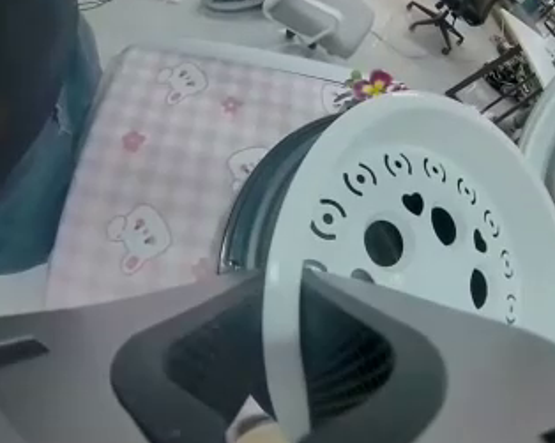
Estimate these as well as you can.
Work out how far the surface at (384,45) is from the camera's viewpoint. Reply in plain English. Around 165.5 cm.
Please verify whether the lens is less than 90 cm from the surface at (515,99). nope
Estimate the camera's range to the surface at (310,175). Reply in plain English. That's 11.5 cm.
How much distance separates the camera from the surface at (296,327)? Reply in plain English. Estimated at 11.2 cm.
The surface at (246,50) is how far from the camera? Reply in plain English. Estimated at 45.0 cm.
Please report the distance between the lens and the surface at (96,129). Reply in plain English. Its depth is about 36.6 cm.
